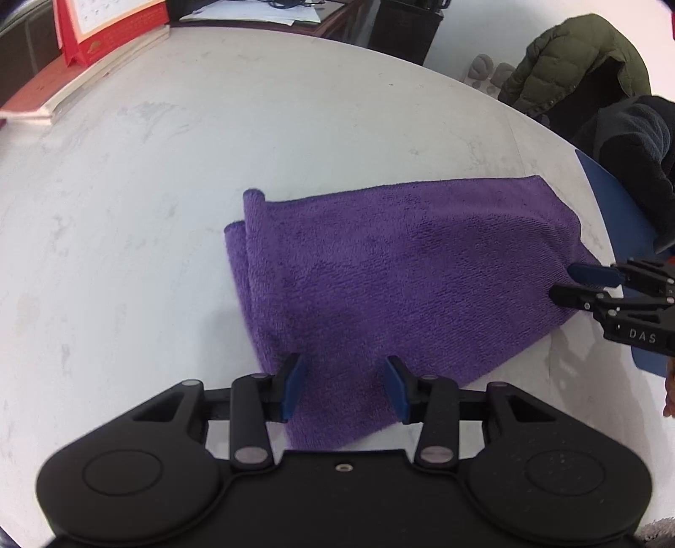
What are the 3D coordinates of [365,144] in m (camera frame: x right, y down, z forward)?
(0.021, -0.137, 0.270)

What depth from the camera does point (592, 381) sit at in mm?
212

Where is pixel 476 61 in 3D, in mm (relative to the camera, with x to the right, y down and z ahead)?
(751, -1298, 1303)

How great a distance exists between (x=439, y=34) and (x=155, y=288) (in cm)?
188.5

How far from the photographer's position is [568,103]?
0.761 m

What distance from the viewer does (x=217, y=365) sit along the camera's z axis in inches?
6.62

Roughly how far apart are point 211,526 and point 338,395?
128 mm

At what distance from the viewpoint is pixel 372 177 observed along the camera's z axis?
0.252 metres

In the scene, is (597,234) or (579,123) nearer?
(597,234)

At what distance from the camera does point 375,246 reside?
20.8 centimetres

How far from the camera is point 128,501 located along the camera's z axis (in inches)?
1.49

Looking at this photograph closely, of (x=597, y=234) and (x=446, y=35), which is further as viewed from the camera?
(x=446, y=35)

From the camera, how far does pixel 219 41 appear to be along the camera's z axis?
334 millimetres

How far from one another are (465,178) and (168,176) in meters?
0.265

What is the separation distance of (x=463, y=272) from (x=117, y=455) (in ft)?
0.733

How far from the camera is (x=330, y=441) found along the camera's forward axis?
0.511 ft

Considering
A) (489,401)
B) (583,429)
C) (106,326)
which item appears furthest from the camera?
(106,326)

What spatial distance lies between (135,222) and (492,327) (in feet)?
0.893

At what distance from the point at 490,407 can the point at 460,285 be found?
14.1 cm

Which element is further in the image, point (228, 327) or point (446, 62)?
point (446, 62)

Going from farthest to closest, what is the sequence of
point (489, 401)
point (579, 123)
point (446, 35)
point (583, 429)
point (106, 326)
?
point (446, 35), point (579, 123), point (106, 326), point (489, 401), point (583, 429)

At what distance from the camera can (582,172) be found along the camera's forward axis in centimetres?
37.1

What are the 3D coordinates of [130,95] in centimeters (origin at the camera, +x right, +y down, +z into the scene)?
(-25.3, -23.2, 25.4)
